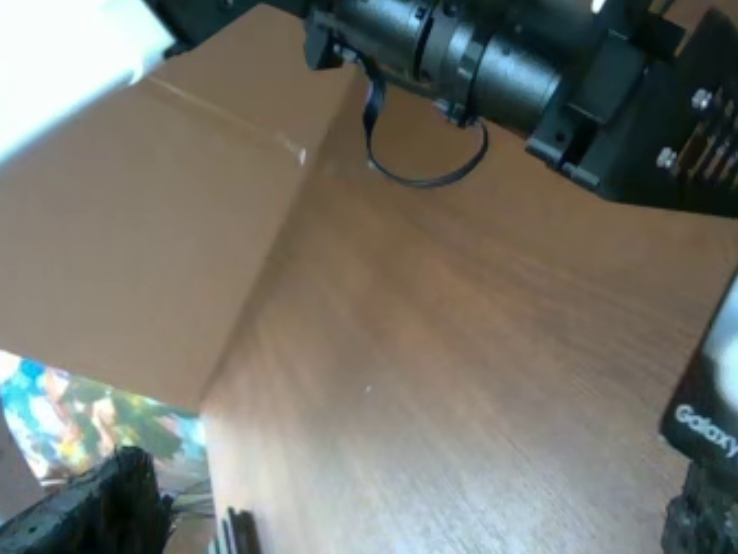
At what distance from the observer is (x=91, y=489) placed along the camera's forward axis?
0.083 meters

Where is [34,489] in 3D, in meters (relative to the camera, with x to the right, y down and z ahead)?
(-0.178, 0.113, 0.403)

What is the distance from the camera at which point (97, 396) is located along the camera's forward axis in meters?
2.515

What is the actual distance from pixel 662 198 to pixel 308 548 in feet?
1.471

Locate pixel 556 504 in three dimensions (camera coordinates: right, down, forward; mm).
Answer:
(92, 110, 348)

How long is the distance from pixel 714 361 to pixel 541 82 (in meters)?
0.139

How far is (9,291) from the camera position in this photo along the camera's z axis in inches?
36.28

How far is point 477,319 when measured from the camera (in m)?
0.470

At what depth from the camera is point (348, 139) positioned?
872mm

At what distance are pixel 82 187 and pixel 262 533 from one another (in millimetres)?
478

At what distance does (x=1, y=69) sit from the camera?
0.254 m

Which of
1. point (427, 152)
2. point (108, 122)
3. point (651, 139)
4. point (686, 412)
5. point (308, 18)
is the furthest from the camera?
point (108, 122)

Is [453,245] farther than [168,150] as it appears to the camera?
No

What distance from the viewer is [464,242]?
20.69 inches

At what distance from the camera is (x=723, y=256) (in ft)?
1.004

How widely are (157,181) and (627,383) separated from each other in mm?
716

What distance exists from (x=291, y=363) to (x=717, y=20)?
62.0cm

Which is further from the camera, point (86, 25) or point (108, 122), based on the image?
point (108, 122)

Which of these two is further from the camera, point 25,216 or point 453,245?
point 25,216

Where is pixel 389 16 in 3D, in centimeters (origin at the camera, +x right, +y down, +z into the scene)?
(0.8, -9.6, 25.6)

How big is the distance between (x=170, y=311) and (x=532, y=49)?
82.5 centimetres

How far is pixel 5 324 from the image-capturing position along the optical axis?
3.077 ft

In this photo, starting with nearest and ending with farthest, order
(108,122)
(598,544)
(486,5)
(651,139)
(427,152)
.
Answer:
(651,139), (486,5), (598,544), (427,152), (108,122)
